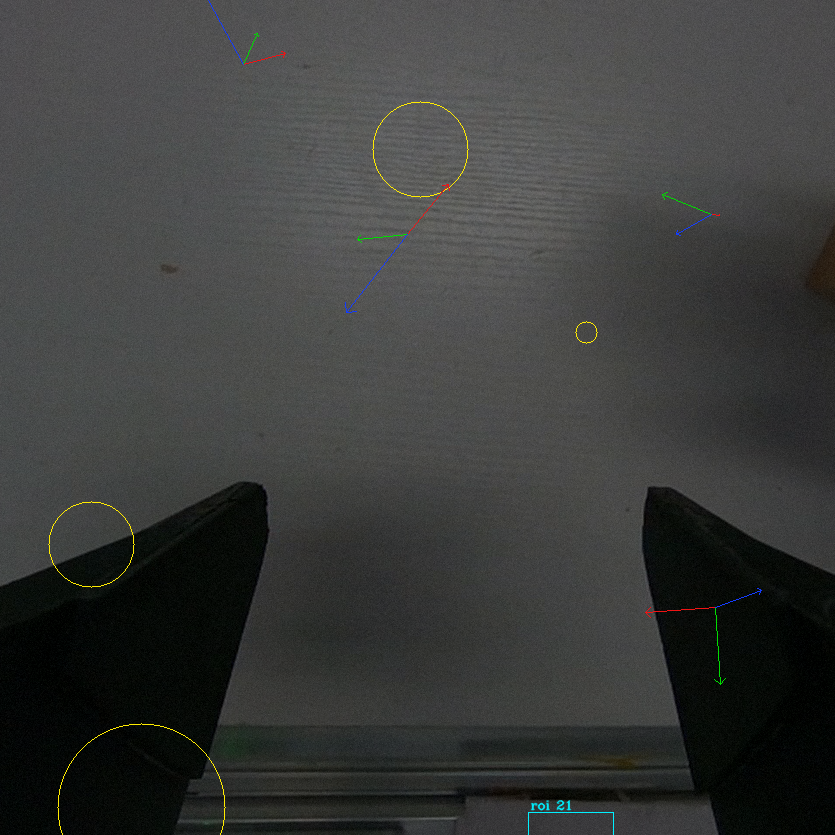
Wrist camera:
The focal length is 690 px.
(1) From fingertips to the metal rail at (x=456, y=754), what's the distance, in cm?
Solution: 23.7 centimetres.
